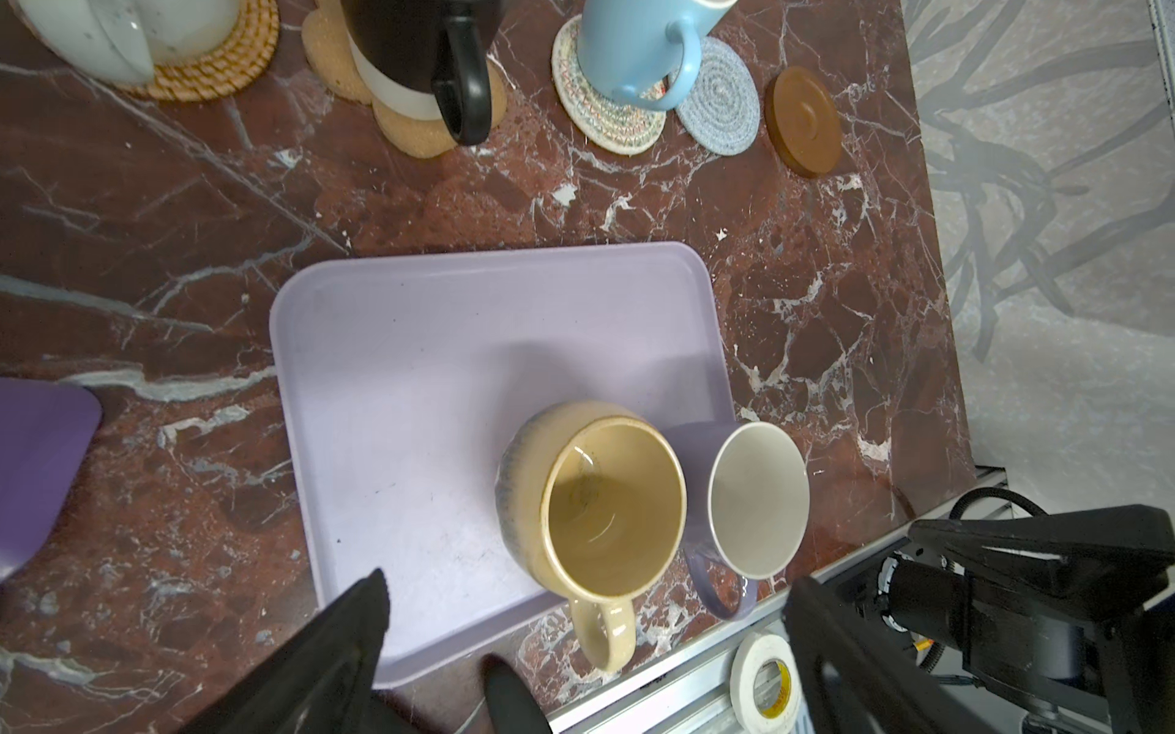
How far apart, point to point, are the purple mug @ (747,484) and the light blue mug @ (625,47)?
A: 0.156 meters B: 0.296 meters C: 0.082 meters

B: 0.296 meters

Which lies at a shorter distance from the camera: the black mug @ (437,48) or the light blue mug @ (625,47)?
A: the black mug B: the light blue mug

A: the black mug

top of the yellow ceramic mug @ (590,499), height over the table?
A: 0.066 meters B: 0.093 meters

B: 0.093 meters

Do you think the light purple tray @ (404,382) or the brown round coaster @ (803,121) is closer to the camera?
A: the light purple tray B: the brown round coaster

A: the light purple tray

